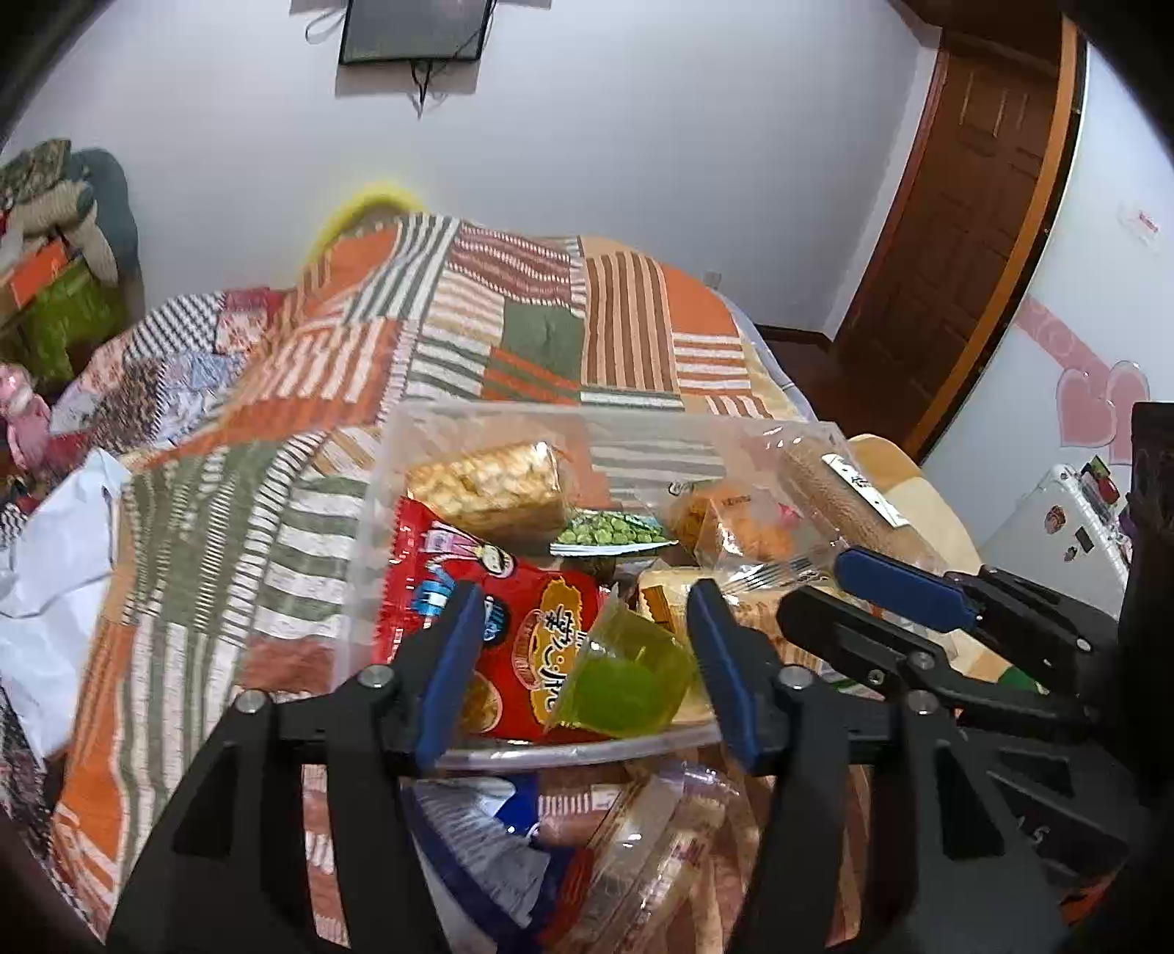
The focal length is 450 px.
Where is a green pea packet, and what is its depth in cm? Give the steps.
Position in the image: (593, 531)
Opposite edges: (561, 532), (665, 532)
Size in the image = 665 - 561 = 104 px
True size ≈ 5.0 cm
Distance = focal length · true size / size in the image = 450 · 5.0 / 104 = 21.6 cm
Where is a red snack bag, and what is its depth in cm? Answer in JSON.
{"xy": [540, 614], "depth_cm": 16.9}
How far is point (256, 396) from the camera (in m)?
0.34
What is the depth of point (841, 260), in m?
1.79
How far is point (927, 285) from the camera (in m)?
1.43
